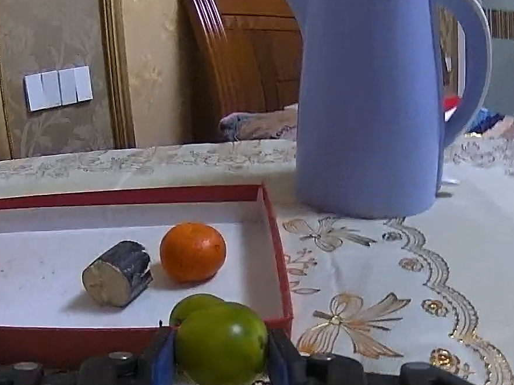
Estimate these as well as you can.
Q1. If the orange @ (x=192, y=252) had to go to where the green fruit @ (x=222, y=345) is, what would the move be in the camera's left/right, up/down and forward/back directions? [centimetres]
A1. 1.9 to the right, 2.1 down, 15.1 back

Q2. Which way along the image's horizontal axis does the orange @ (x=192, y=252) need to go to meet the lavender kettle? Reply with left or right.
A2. right

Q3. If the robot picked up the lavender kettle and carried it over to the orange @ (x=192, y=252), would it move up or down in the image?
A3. down

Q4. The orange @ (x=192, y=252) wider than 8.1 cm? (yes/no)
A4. no

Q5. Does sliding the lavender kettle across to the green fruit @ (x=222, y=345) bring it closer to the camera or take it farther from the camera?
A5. closer

